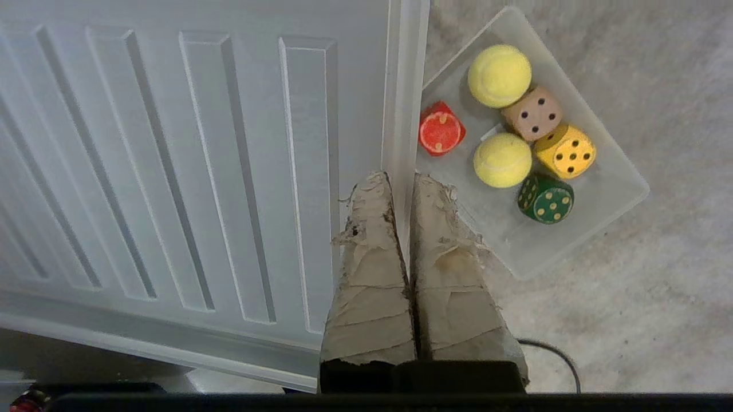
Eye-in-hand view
Q: Please determine how far apart the green die located at (x=546, y=198) and the yellow die located at (x=566, y=151) are. Answer in inches.
A: 2.4
Q: The point at (x=695, y=72) — depth, in inches?
A: 17.0
Q: Now find how far the tan dark-pipped die located at (x=532, y=113) is from the point at (x=695, y=72). Answer in inches.
A: 8.4
Q: is the point at (x=631, y=43) nearer to camera compared to the point at (x=680, y=308)
Yes or no?
A: Yes
Q: how much further is the point at (x=658, y=264) than the yellow die located at (x=566, y=151) from the cam
Answer in inches.
A: 4.6
